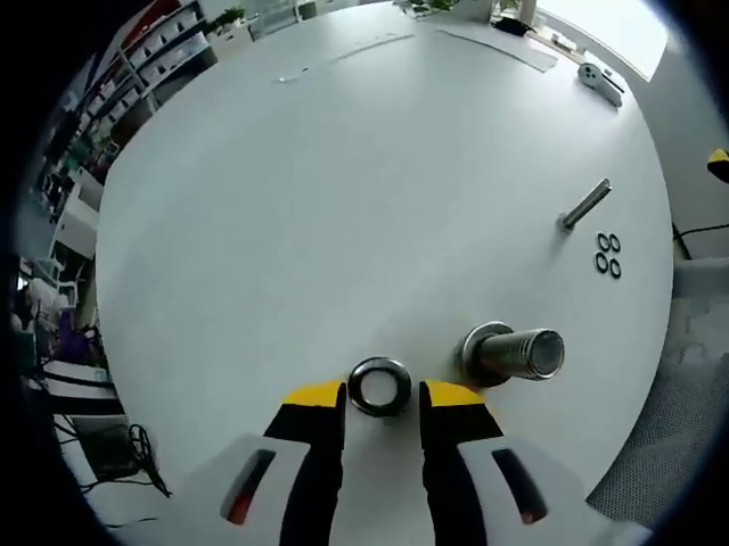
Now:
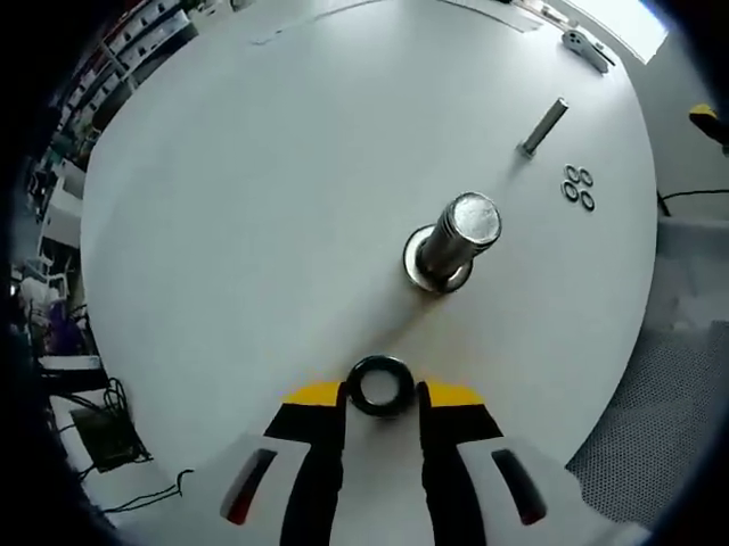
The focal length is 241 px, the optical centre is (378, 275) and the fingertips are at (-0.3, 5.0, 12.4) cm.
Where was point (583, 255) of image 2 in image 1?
[609, 321]
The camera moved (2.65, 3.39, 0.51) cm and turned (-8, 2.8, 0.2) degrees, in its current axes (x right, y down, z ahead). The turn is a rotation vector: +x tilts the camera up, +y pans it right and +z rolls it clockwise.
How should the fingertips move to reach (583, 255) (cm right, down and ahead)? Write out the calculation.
Same point in image 1: (609, 321)
Lens distortion: too large to triangulate
Depth: about 13.2 cm
Right of the camera: about 15.4 cm
Down from the camera: about -1.5 cm
From the fingertips = (right, down, depth) - fingertips = (15.4, -1.5, 13.2) - (-0.3, 5.0, 12.4) = (15.7, -6.5, 0.8) cm
If I closed now, would that point be between the fingertips? no
